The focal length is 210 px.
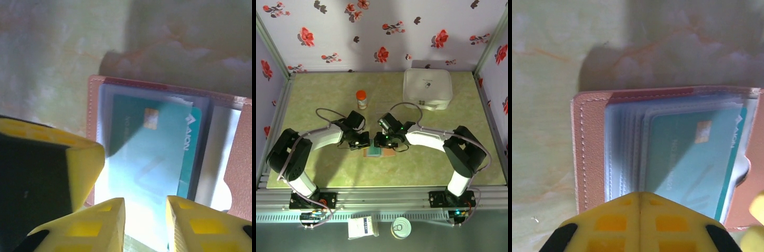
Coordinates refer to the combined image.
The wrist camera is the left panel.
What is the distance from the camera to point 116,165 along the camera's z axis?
0.132 m

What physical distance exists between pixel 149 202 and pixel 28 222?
0.064m

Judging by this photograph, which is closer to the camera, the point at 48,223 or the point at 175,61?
the point at 48,223

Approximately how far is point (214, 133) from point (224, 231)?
52mm

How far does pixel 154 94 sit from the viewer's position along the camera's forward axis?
110 millimetres

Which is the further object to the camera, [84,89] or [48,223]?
[84,89]

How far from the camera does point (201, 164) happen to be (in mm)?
107

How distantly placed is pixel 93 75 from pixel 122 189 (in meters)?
0.082

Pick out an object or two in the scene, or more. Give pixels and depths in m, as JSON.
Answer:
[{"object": "teal card", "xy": [153, 152], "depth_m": 0.115}]

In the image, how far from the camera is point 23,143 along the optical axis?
0.086 m

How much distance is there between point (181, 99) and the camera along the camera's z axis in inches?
3.96

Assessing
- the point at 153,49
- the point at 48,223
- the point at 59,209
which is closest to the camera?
the point at 48,223

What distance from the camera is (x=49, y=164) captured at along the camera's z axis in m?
0.093

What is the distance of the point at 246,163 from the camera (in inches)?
3.71

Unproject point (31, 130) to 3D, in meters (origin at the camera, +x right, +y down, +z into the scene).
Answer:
(-0.050, 0.003, 0.113)

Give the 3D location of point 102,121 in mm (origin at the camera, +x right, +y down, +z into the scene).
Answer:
(-15, -3, 136)

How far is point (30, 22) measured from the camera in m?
0.175

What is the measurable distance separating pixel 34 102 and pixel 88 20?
9.2 cm
